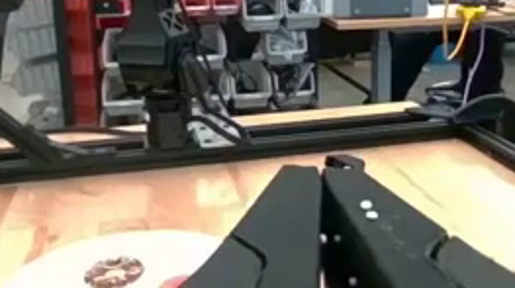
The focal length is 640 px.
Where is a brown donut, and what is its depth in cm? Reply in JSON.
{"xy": [116, 273], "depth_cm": 47.6}
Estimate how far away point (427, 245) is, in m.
0.072
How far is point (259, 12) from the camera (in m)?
2.239
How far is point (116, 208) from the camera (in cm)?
62.4
